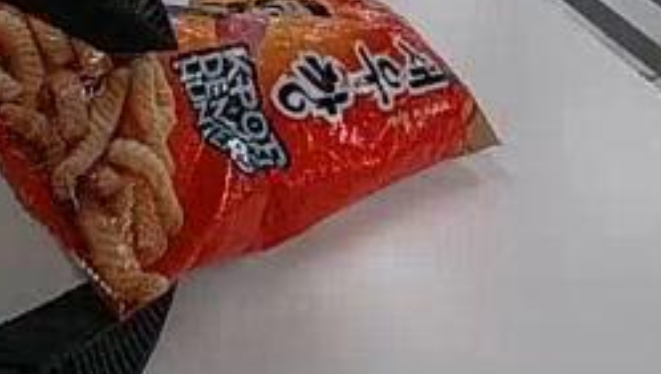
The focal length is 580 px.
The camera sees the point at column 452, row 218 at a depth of 27.2 cm.
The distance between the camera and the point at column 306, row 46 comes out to 22.8 cm.
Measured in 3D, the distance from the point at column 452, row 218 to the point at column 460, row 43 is 18.9 cm.
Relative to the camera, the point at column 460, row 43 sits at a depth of 41.2 cm.
